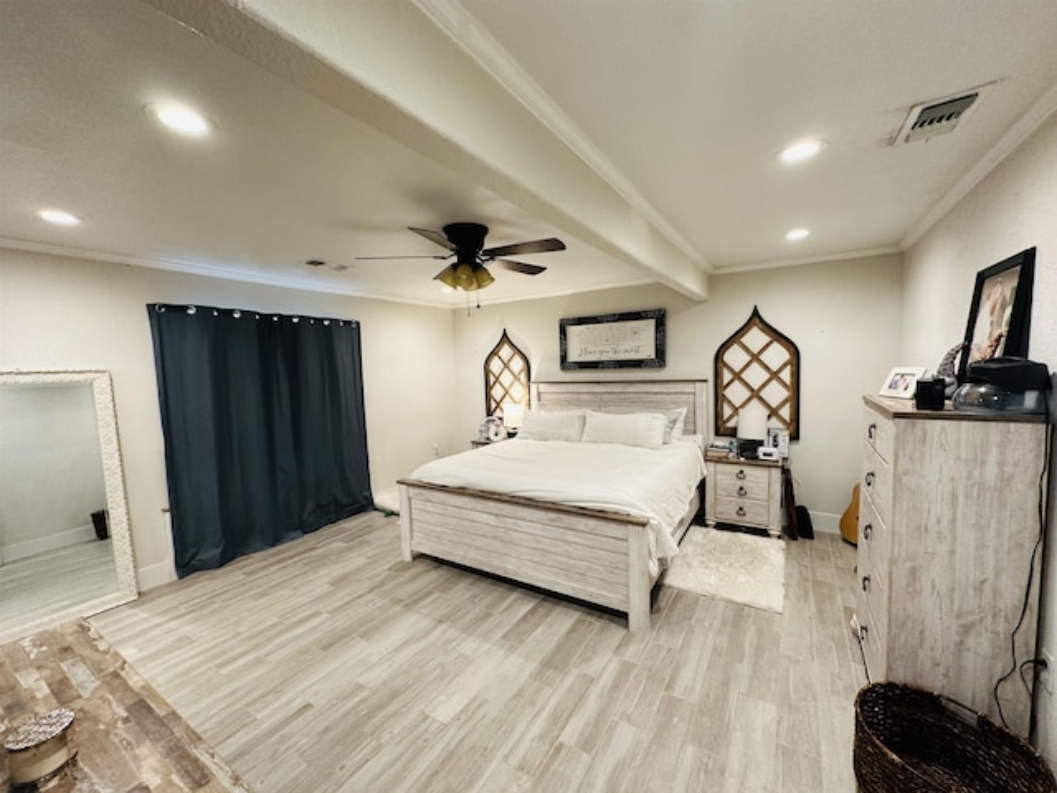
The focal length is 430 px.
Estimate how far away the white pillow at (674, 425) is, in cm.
423.0
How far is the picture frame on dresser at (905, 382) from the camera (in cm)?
253.7
